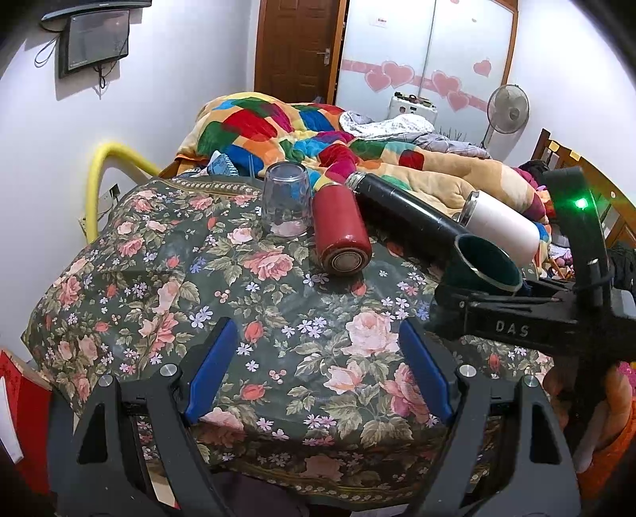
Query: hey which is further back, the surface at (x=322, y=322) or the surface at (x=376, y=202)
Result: surface at (x=376, y=202)
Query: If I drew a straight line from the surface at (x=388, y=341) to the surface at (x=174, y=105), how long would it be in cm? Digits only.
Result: 183.5
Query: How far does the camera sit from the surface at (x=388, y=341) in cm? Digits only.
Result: 23.4
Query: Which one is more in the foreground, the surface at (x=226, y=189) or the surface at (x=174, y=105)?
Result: surface at (x=226, y=189)
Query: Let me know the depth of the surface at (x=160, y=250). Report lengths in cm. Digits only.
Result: 31.4
